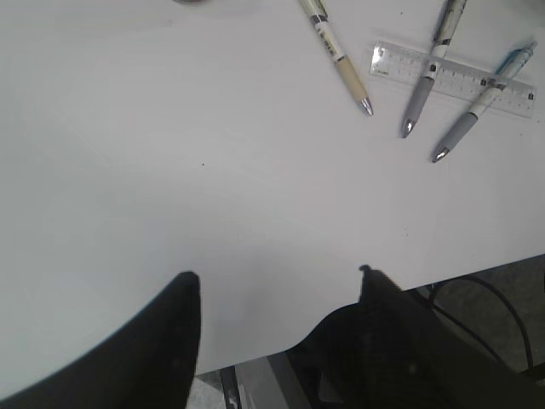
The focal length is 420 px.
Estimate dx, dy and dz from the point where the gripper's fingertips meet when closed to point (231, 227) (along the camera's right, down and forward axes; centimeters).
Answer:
(-3.8, -0.1, 23.0)

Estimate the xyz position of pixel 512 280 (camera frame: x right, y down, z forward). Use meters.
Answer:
(0.725, 0.273, 1.286)

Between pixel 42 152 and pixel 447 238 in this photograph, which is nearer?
pixel 42 152

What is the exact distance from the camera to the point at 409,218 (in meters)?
0.380

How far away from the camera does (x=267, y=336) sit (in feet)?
1.183

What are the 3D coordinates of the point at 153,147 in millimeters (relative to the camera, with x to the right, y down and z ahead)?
(-96, -35, 336)

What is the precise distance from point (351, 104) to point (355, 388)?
45.1cm

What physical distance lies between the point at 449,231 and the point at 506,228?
59 mm

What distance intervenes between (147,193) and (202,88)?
0.096m

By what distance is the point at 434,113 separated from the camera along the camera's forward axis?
0.380 meters

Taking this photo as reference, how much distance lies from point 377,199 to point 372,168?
1.12 inches

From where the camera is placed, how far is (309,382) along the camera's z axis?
731mm

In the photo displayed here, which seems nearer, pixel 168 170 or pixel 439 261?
pixel 168 170

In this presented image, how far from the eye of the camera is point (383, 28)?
368 millimetres

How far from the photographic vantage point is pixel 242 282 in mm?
354

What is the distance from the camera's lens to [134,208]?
1.099 feet

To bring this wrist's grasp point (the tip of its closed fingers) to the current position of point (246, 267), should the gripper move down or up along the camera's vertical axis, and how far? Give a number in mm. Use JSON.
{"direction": "down", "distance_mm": 33}

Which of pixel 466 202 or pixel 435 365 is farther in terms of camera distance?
pixel 466 202

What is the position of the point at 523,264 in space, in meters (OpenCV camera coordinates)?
(0.758, 0.223, 1.284)

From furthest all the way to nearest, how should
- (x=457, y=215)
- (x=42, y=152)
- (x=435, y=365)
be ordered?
(x=457, y=215), (x=42, y=152), (x=435, y=365)

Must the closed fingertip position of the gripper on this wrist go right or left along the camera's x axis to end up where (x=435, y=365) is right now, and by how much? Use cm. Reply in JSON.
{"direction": "right", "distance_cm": 2.6}

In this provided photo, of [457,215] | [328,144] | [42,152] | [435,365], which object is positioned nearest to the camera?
[435,365]

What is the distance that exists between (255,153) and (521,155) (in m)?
0.253

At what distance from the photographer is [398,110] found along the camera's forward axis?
1.225 ft

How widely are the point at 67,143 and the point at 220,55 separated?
137 mm

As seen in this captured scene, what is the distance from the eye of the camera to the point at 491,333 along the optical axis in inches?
54.89

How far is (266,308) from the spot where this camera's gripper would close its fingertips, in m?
0.248
